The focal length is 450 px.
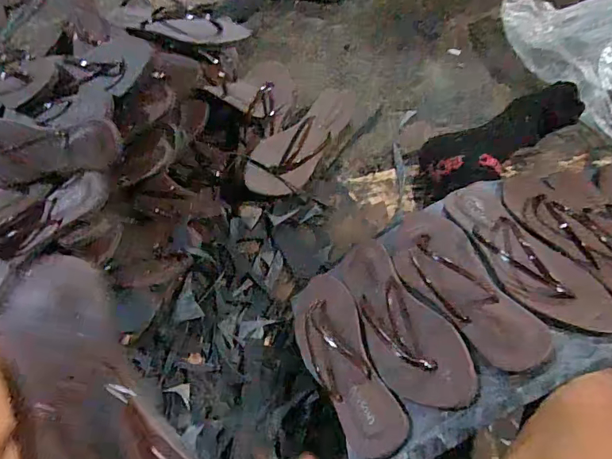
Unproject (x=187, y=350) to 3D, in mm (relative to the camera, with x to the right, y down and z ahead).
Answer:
(-173, 177, 655)

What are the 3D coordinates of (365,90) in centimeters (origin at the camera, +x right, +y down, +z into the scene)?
(11.2, -26.2, 86.2)

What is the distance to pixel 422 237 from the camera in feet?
1.955

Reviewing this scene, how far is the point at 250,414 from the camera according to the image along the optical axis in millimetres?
621

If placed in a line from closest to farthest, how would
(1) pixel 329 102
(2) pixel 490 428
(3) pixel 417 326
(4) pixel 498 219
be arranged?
(2) pixel 490 428, (3) pixel 417 326, (4) pixel 498 219, (1) pixel 329 102

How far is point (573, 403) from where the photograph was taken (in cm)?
43.4

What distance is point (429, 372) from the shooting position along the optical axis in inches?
19.73

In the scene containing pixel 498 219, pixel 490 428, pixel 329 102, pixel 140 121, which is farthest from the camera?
pixel 329 102

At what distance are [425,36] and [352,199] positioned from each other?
0.404 m

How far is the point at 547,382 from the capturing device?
17.78 inches

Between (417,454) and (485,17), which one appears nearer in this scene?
(417,454)

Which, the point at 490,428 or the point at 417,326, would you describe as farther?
the point at 417,326

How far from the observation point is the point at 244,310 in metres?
0.680

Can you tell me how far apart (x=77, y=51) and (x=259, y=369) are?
583 millimetres

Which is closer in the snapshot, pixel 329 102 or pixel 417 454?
pixel 417 454

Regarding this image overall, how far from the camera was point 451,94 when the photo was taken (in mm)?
832

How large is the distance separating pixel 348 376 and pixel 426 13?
2.499 feet

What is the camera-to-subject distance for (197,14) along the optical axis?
0.826 m

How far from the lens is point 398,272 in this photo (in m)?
0.589

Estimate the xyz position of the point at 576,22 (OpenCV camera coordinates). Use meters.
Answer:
(0.471, -0.360, 0.810)

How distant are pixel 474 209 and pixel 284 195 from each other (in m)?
0.294

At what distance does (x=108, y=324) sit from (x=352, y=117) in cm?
53.7

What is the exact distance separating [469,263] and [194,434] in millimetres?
425
